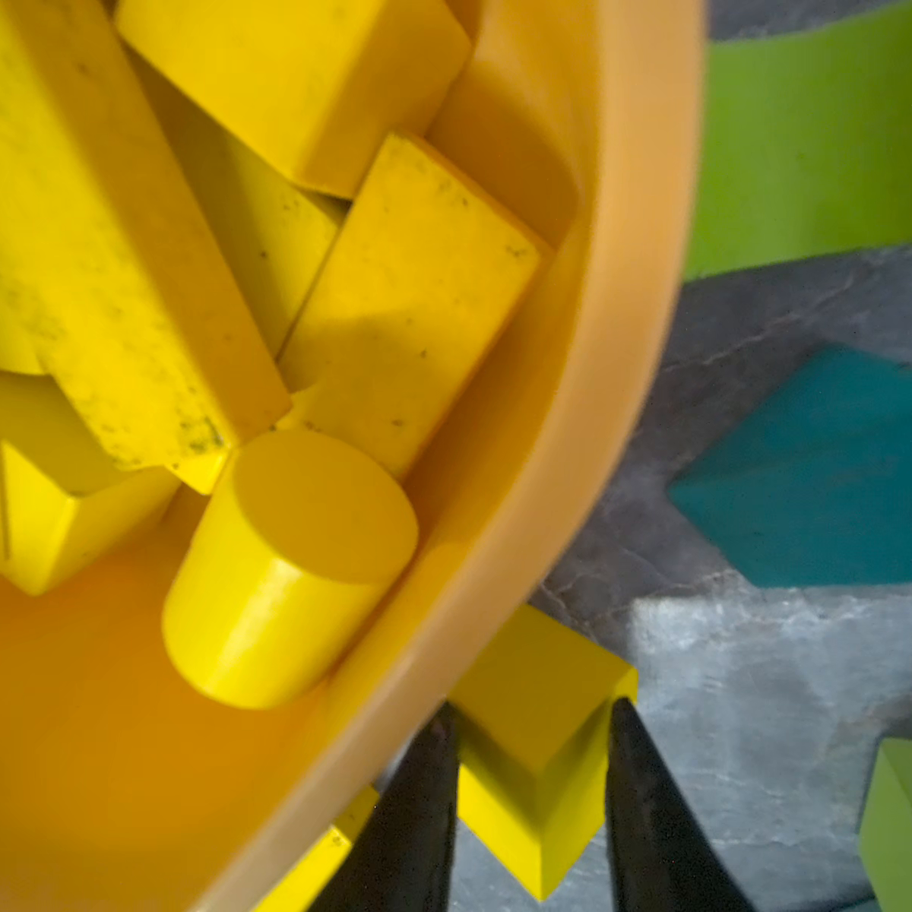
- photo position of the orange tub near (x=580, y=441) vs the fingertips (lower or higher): higher
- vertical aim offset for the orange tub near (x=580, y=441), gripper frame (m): 0.071 up
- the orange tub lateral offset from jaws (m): 0.004 right
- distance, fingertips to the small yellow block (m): 0.011
